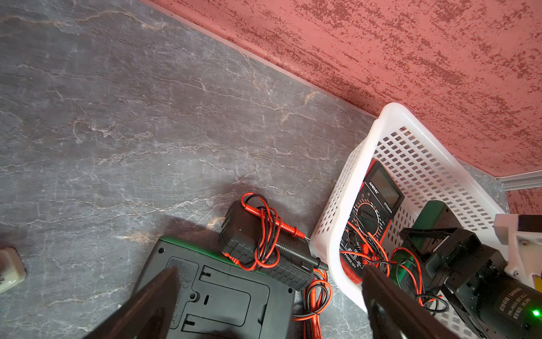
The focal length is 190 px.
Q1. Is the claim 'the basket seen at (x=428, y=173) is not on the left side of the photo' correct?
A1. yes

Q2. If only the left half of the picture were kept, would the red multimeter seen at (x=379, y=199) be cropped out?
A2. yes

